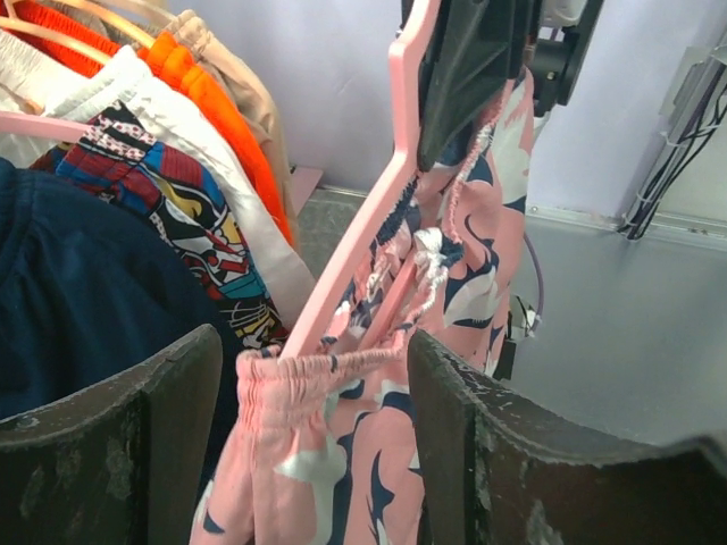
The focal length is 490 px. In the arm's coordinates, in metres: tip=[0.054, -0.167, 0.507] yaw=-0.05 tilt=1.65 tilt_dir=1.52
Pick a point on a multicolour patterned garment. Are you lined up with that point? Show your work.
Multicolour patterned garment: at (316, 483)
Where the gripper would land, going straight down: (322, 416)
Error right in the picture ≈ -0.003 m
Error up in the picture ≈ -0.019 m
Picture right, in the arm's axes = (cos(yaw), sin(yaw)) = (cos(-0.05), sin(-0.05)) = (0.999, -0.050)
Picture up, in the arm's axes = (-sin(yaw), cos(yaw)) = (0.050, 0.999)
Move = error right × picture right + error up × picture up = -0.003 × (0.999, -0.050) + (-0.019) × (0.050, 0.999) = (-0.004, -0.019) m
New position = tip + move = (0.054, -0.167) + (-0.004, -0.019) = (0.050, -0.186) m
Length of the move = √((-0.004)² + (-0.019)²) = 0.019 m
Lined up (within 0.02 m)? 0.019 < 0.02, so yes
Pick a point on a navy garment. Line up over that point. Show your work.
Navy garment: at (68, 294)
Where the gripper would land, going straight down: (322, 416)
Error right in the picture ≈ -0.196 m
Error up in the picture ≈ 0.146 m
Picture right, in the arm's axes = (cos(yaw), sin(yaw)) = (cos(-0.05), sin(-0.05)) = (0.999, -0.050)
Picture up, in the arm's axes = (-sin(yaw), cos(yaw)) = (0.050, 0.999)
Move = error right × picture right + error up × picture up = -0.196 × (0.999, -0.050) + 0.146 × (0.050, 0.999) = (-0.189, 0.156) m
New position = tip + move = (0.054, -0.167) + (-0.189, 0.156) = (-0.135, -0.011) m
Length of the move = √((-0.189)² + 0.156²) = 0.245 m
Lined up already (within 0.02 m)? 0.245 ≥ 0.02, so no
